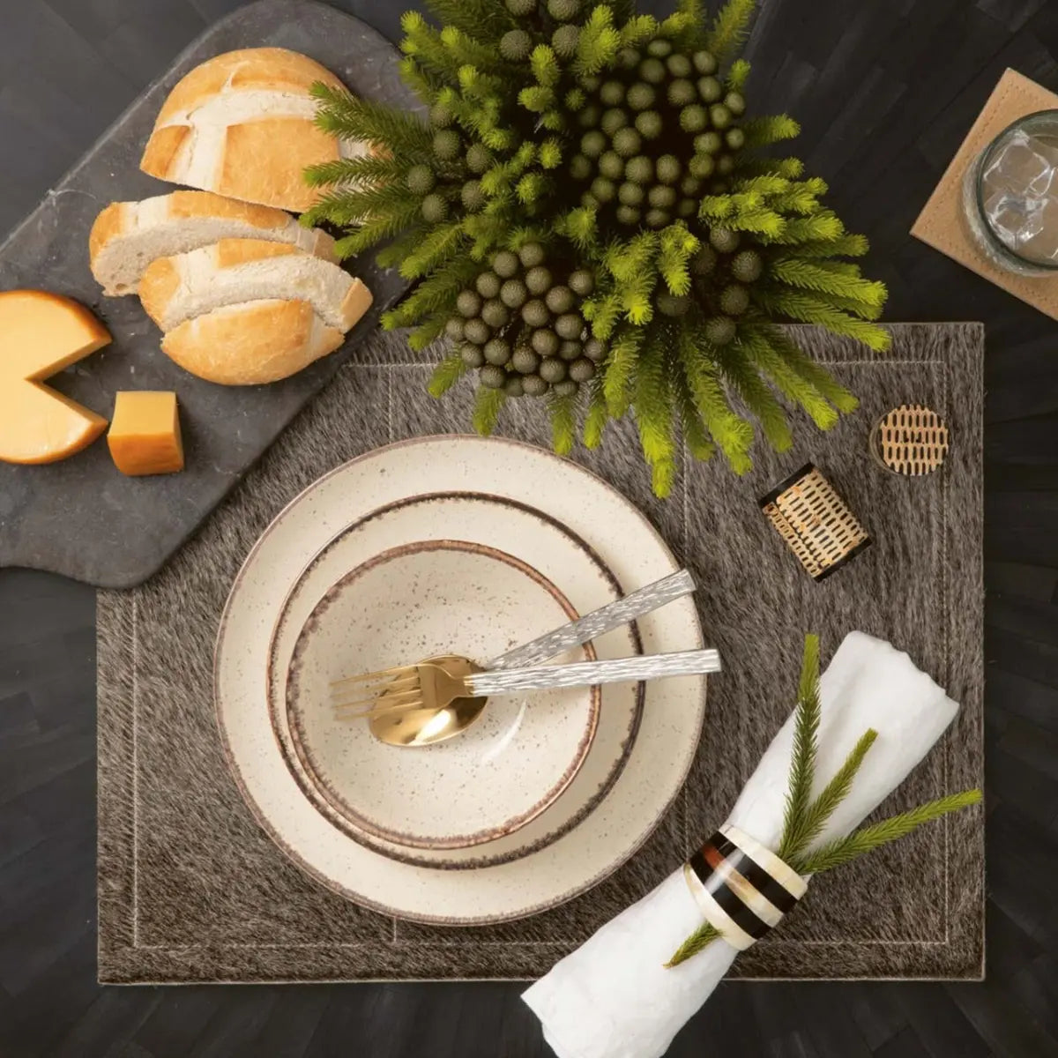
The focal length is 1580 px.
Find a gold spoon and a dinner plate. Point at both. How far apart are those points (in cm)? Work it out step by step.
Gold spoon: pixel (515, 658), depth ~ 85.0 cm
Dinner plate: pixel (494, 880), depth ~ 87.9 cm
Gap in the image plane ~ 12.6 cm
Depth gap = 87.9 - 85.0 = 2.9 cm
Distance = sqrt(gap in the image plane**2 + depth gap**2) = sqrt(12.6**2 + 2.9**2) = 12.9 cm
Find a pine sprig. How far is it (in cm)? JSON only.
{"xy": [826, 804], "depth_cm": 80.4}
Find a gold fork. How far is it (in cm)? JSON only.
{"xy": [499, 682], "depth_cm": 83.8}
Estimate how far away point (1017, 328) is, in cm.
95.8
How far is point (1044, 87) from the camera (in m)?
0.956
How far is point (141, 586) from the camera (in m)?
0.932
